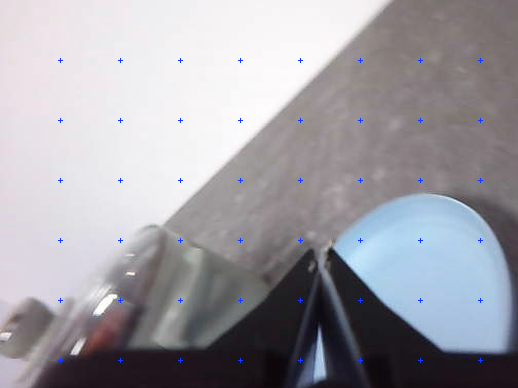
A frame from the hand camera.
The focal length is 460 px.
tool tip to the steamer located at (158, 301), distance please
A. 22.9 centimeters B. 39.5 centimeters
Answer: A
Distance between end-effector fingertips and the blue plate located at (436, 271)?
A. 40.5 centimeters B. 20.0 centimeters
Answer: B
